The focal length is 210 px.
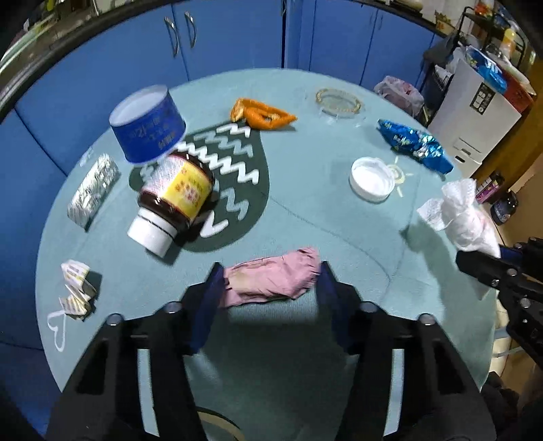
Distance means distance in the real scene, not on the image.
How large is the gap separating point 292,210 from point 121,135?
0.580 feet

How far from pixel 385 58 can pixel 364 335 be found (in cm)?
150.4

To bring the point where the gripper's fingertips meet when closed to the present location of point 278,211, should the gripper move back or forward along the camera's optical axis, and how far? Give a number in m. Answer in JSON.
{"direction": "forward", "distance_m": 0.025}

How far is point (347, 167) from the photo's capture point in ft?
0.58

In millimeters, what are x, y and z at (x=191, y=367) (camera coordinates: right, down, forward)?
(-52, 97, 102)

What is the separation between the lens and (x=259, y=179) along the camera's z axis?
0.17 m

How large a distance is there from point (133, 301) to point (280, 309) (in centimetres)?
10.8

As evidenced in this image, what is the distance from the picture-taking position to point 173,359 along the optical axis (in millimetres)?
49

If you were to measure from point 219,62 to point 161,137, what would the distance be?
506 millimetres

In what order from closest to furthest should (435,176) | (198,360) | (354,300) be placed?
(354,300)
(198,360)
(435,176)

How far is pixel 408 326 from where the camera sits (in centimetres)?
6.4

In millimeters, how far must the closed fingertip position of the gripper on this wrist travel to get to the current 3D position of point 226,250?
35

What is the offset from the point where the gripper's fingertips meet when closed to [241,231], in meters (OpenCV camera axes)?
(-0.021, -0.025, 0.018)

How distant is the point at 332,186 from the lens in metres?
0.17

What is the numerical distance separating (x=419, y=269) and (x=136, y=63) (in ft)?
1.72

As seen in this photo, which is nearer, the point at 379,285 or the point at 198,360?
the point at 198,360

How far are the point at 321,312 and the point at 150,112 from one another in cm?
21.3

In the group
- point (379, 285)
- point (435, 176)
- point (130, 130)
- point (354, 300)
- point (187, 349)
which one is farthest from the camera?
point (435, 176)

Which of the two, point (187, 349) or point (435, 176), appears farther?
point (435, 176)

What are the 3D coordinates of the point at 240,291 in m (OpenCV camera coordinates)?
(-0.018, 0.044, 0.118)

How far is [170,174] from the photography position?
0.12m

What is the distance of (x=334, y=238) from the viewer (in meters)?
0.14

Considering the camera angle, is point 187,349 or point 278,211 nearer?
point 187,349

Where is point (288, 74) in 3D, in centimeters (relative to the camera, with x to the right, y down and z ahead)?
(2.7, -22.2, 27.0)

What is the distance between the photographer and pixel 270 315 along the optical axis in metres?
0.12

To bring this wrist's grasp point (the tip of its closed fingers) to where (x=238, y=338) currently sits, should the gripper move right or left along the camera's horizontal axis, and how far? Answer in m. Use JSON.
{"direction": "left", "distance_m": 0.020}

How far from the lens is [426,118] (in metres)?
0.91
